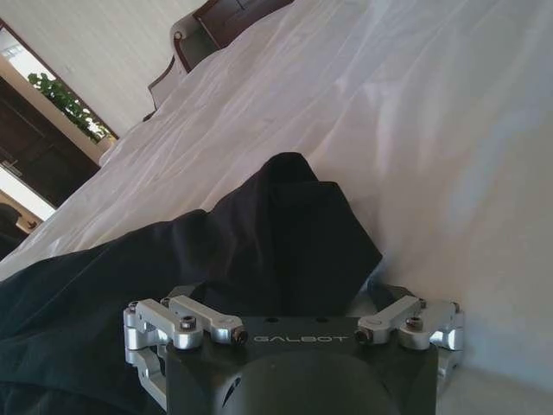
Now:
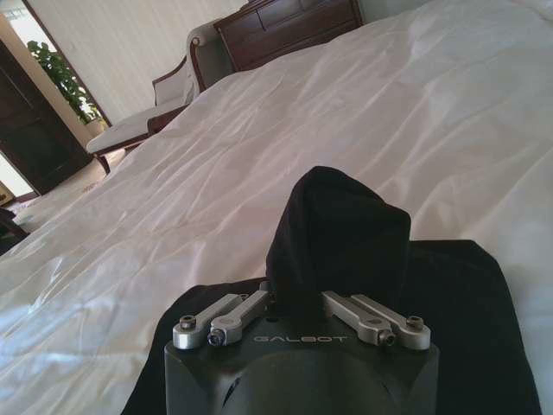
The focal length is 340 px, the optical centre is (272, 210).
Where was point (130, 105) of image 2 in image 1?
[132, 115]
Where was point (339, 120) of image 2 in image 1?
[293, 53]
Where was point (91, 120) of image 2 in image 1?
[101, 138]
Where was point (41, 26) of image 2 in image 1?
[36, 56]
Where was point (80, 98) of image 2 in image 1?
[87, 120]
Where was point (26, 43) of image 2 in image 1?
[26, 77]
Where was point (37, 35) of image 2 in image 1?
[35, 67]
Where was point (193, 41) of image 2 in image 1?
[175, 36]
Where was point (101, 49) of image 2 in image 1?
[94, 66]
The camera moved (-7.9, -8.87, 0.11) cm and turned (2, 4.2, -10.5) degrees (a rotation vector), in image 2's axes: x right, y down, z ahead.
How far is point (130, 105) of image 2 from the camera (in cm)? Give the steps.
Same point in image 1: (132, 115)
Lens distortion: small
Without the rotation = (132, 115) rotated by (-2, -4.2, 10.5) degrees = (123, 98)
Disparity in x = 123 − 130 = -7 px, too small to triangulate
Estimated depth ≈ 412.3 cm
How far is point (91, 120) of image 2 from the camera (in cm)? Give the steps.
Same point in image 1: (101, 138)
Lens distortion: small
Without the rotation = (101, 138) rotated by (-2, -4.2, 10.5) degrees = (86, 115)
Disparity in x = 86 − 91 = -5 px, too small to triangulate
Estimated depth ≈ 505.8 cm
